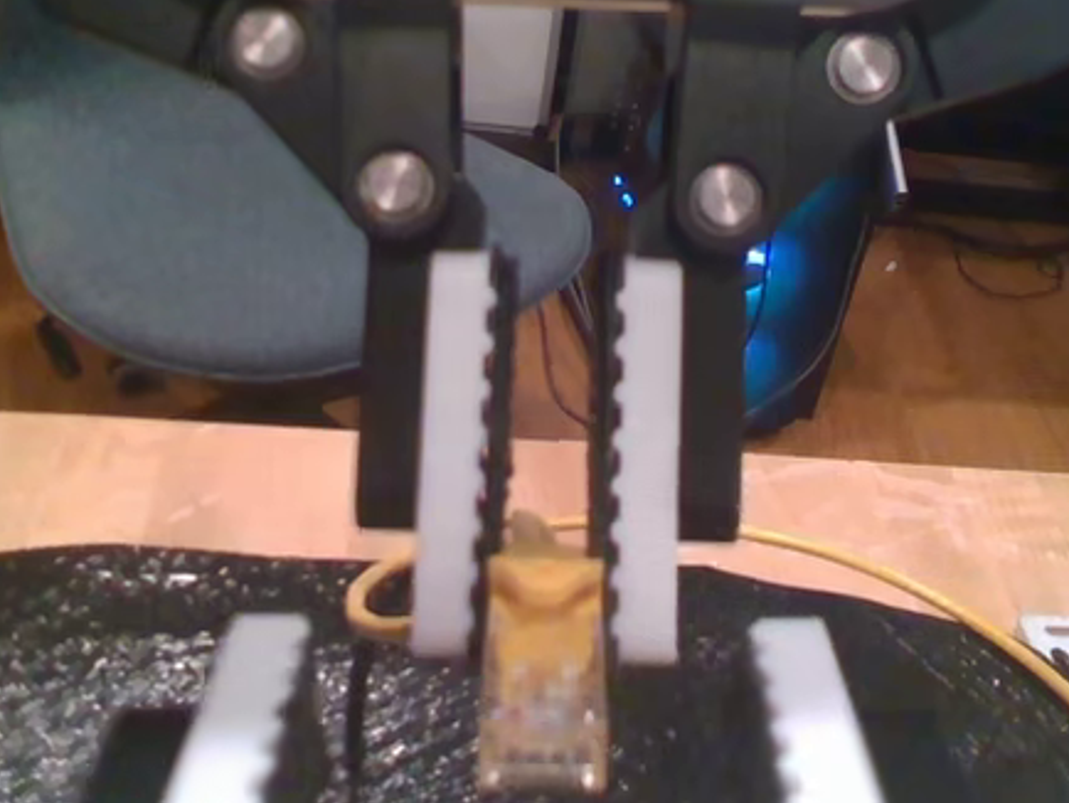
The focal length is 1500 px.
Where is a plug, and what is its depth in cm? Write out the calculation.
Position in the image: (548, 688)
Endpoints: (486, 651), (604, 654)
Apparent size = √((604 − 486)² + (654 − 651)²) = 118 px
Real size ≈ 1.1 cm
Distance = focal length × real size / apparent size = 1500 × 1.1 / 118 = 14.0 cm
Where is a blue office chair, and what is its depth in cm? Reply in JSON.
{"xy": [193, 217], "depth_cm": 133.9}
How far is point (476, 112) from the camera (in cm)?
225.6
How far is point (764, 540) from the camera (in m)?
0.673
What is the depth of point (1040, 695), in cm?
55.7
